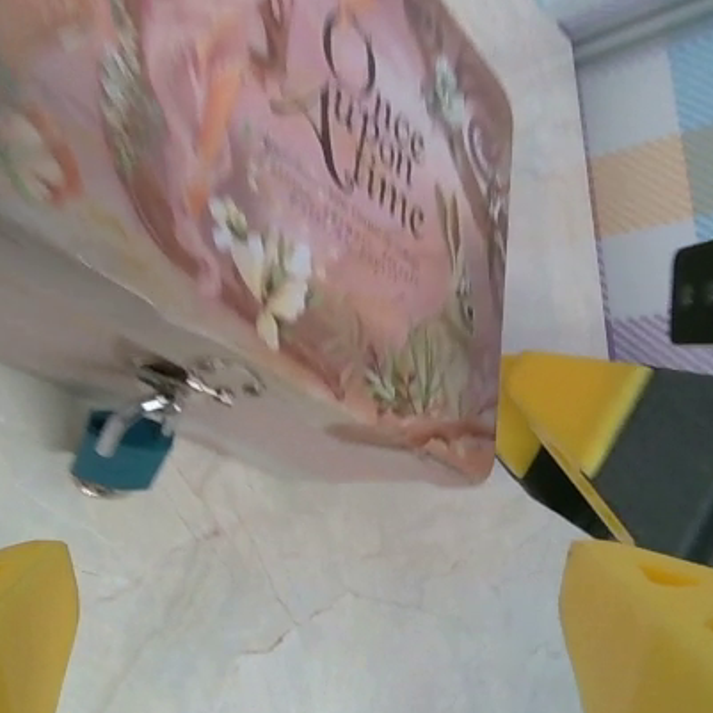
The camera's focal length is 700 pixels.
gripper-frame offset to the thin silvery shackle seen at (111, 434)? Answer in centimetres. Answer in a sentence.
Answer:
Using the gripper's own axes, the move from the fingertips to the thin silvery shackle seen at (111, 434) is 5.6 cm to the left, 4.1 cm down and 9.0 cm forward.
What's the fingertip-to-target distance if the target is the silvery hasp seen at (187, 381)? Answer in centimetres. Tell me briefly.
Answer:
Around 9.6 cm to the silvery hasp seen at (187, 381).
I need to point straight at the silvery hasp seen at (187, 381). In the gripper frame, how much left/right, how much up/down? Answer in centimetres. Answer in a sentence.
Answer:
To line the gripper up with the silvery hasp seen at (187, 381) in its own frame, it should move 3.3 cm to the left and 2.2 cm down.
